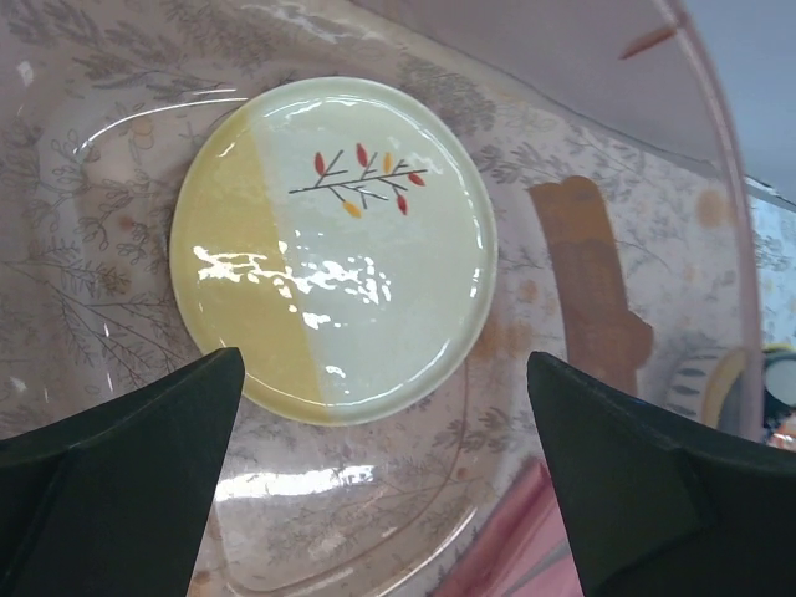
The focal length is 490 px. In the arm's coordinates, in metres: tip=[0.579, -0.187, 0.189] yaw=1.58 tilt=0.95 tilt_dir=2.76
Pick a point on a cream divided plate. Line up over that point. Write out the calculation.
Cream divided plate: pixel (336, 236)
Going straight down, the gripper lands at: (266, 328)
Gap right in the image ≈ 0.041 m
Gap up in the image ≈ 0.054 m
Image right, in the arm's axes = (cos(yaw), sin(yaw)) = (cos(1.58), sin(1.58)) = (-0.009, 1.000)
Image up, in the arm's axes = (-sin(yaw), cos(yaw)) = (-1.000, -0.009)
Move = gap right × image right + gap up × image up = 0.041 × (-0.009, 1.000) + 0.054 × (-1.000, -0.009) = (-0.054, 0.041) m
Goal = tip + move = (0.579, -0.187) + (-0.054, 0.041) = (0.525, -0.146) m
Distance to move = √((-0.054)² + 0.041²) = 0.068 m
Already lined up (within 0.02 m)? 0.068 ≥ 0.02, so no
